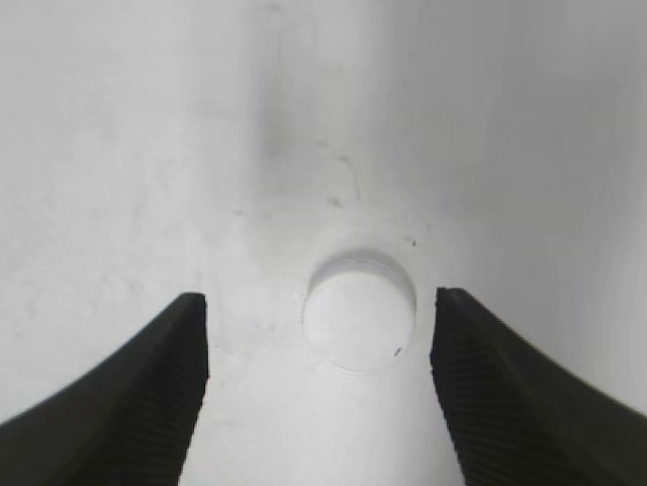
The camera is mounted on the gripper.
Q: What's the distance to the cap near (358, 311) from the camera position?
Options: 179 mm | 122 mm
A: 179 mm
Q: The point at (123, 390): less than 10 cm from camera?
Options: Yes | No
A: Yes
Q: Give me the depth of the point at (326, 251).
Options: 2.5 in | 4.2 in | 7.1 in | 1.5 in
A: 7.1 in
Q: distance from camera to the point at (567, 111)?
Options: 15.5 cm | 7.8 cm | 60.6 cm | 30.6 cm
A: 15.5 cm
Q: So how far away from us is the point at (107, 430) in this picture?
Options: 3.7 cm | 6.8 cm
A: 6.8 cm
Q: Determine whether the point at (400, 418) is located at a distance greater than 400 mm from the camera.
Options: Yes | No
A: No
